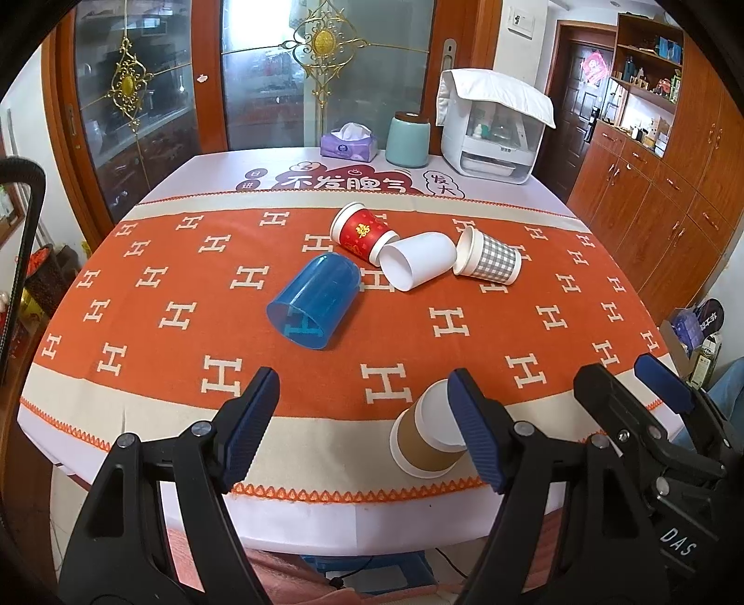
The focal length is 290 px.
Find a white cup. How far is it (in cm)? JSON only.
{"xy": [419, 266], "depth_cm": 34.6}
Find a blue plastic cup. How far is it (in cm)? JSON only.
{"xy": [314, 303], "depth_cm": 27.9}
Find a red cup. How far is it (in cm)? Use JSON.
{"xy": [363, 233], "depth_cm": 37.6}
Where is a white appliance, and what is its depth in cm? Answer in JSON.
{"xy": [493, 126], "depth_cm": 60.4}
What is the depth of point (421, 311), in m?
0.357
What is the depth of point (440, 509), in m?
0.197
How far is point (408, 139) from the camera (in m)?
0.636
